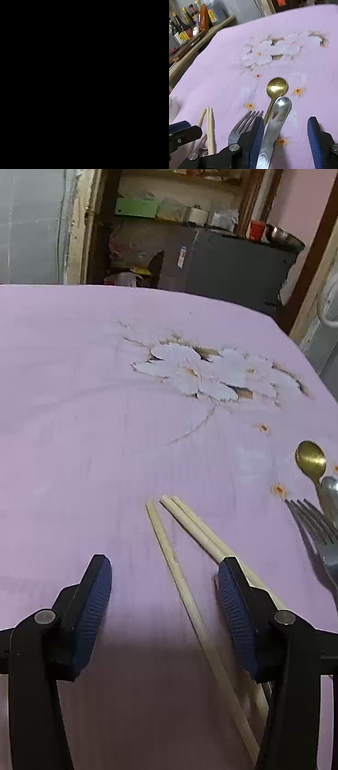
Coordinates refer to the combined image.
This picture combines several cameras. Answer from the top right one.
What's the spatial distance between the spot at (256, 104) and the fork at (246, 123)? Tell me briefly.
Around 1.1 in, point to point.
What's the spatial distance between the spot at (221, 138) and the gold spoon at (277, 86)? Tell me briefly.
Around 3.8 in, point to point.
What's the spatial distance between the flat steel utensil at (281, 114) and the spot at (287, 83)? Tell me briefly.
Around 1.7 in, point to point.
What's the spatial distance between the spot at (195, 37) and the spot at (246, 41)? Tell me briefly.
Around 19.5 in, point to point.
